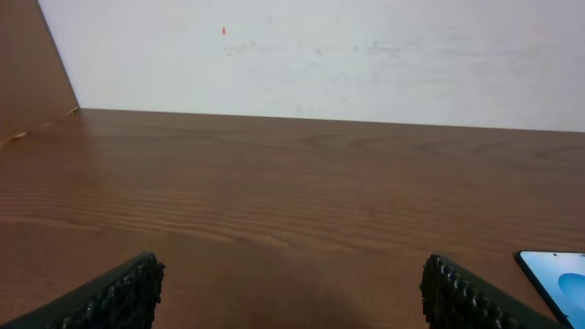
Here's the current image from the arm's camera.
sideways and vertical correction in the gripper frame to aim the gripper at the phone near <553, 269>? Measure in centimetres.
To center the phone near <553, 269> on the tool axis, the gripper moves 25.2 cm to the right and 14.4 cm down.
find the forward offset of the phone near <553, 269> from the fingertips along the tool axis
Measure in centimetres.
Measured along the approach axis, the fingertips are short of the phone near <553, 269> by 14.2 cm.
